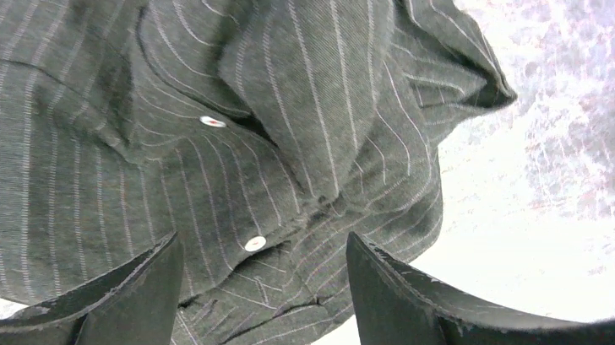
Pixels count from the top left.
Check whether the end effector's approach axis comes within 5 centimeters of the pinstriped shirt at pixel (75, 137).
No
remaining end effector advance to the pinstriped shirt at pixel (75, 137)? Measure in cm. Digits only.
5.1
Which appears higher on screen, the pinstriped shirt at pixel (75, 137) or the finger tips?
The pinstriped shirt at pixel (75, 137)
